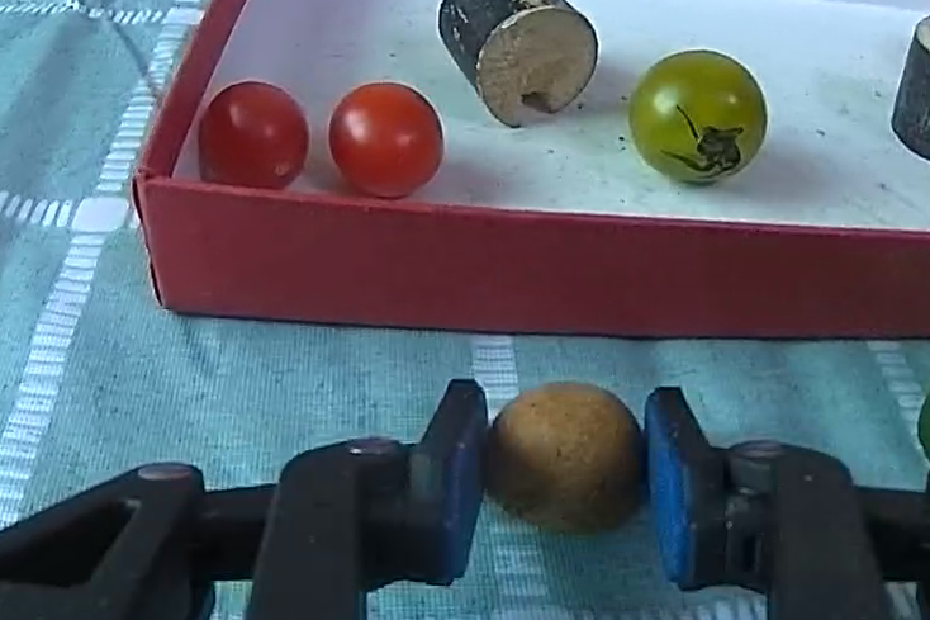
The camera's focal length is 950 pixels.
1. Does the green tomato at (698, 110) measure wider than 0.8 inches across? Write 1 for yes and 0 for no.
1
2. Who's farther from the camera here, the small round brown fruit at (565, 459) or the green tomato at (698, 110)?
The green tomato
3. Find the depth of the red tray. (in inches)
6.7 inches
